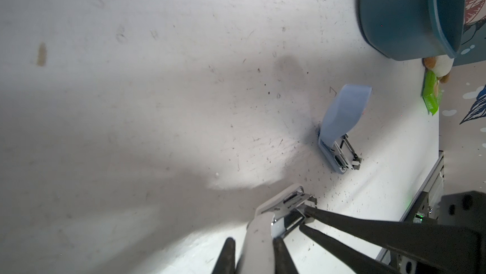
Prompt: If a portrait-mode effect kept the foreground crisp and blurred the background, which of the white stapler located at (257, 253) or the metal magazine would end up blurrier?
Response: the metal magazine

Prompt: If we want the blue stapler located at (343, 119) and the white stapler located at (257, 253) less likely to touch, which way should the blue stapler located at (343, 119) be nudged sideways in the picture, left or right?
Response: right

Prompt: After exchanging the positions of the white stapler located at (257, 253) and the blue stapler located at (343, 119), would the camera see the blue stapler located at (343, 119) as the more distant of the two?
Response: no

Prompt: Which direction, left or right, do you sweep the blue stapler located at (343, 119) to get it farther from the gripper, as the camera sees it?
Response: right

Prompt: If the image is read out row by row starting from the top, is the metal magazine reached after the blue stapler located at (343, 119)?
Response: yes

